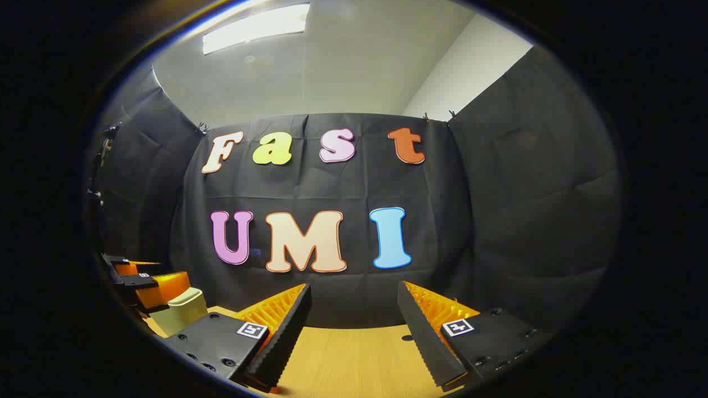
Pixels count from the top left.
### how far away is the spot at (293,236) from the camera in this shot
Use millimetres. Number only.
687

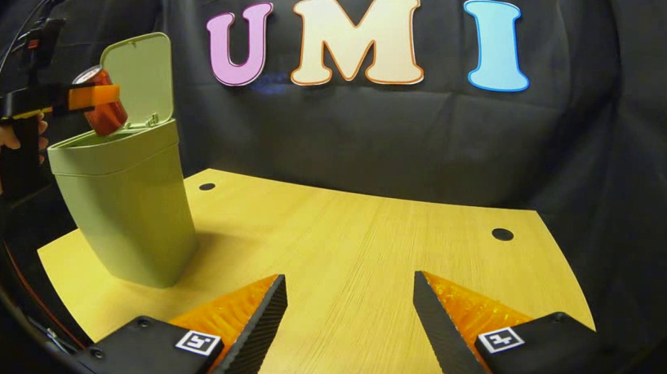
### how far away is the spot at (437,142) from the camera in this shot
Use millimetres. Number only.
615

